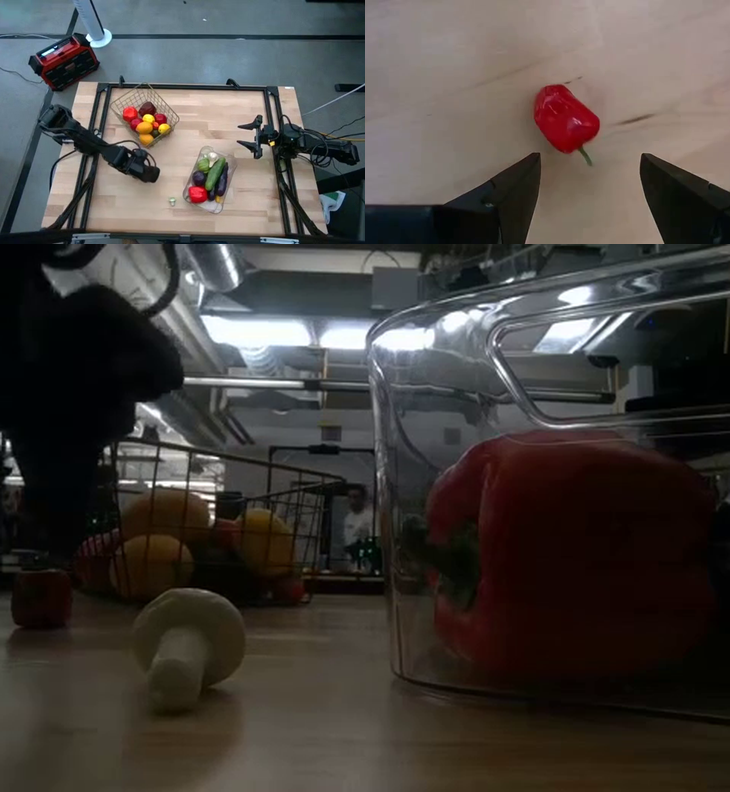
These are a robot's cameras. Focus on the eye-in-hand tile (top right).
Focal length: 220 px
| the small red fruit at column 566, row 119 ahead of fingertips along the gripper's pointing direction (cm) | 0.7 |
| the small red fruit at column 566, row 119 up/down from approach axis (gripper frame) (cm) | up 2.1 |
